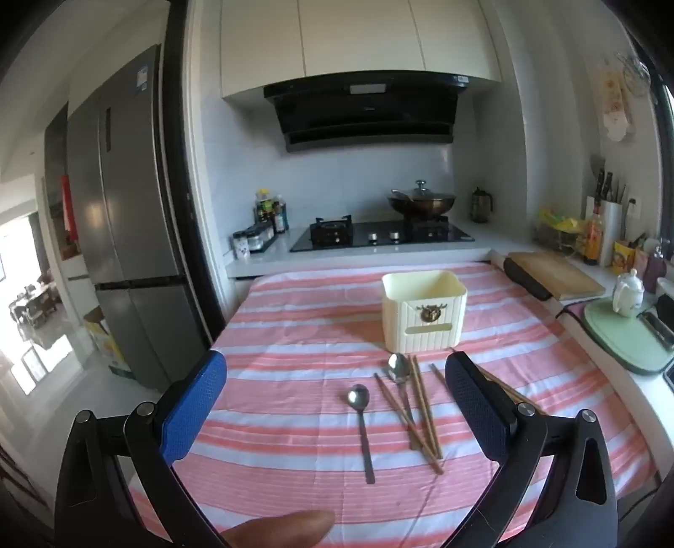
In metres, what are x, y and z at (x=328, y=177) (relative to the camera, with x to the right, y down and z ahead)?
(-0.031, -0.549, 1.335)

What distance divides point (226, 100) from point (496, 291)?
1295 mm

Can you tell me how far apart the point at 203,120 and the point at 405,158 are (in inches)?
39.76

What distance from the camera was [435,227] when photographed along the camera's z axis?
41.45 inches

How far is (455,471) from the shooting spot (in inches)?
9.79

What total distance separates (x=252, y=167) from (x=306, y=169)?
0.959 ft

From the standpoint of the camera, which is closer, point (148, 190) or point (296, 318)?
point (296, 318)

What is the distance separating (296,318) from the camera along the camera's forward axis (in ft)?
2.175

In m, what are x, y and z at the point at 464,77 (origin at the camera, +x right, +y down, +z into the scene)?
(0.551, -0.856, 0.750)

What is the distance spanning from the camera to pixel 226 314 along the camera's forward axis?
971 mm

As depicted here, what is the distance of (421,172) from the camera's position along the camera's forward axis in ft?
4.200

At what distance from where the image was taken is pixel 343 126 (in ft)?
3.623

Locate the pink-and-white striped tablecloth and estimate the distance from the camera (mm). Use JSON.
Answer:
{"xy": [294, 471], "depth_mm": 283}

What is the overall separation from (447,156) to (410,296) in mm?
1073

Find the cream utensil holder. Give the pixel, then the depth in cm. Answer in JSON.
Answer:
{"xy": [423, 312], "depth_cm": 45.2}

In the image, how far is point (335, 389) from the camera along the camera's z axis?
0.429 meters

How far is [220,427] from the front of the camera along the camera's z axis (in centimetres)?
35.5

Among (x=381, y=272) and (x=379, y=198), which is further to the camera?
(x=379, y=198)

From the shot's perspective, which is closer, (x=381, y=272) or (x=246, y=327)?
(x=246, y=327)
